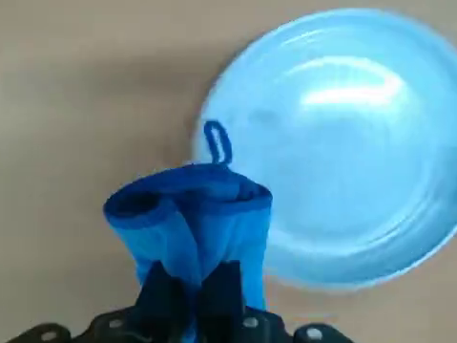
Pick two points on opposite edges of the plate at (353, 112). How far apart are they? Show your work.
Physical span ≈ 19.5 cm
Opposite edges: (277, 28), (427, 258)
Span in the image = √((427 − 277)² + (258 − 28)²) = 275 px
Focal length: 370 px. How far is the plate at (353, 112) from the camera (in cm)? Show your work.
Distance = focal length × physical span / span in the image = 370 × 19.5 / 275 = 26.2 cm
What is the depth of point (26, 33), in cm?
27.5
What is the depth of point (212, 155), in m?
0.267
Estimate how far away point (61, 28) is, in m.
0.272
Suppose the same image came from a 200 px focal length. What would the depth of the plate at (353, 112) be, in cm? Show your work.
Distance = focal length × physical span / span in the image = 200 × 19.5 / 275 = 14.2 cm
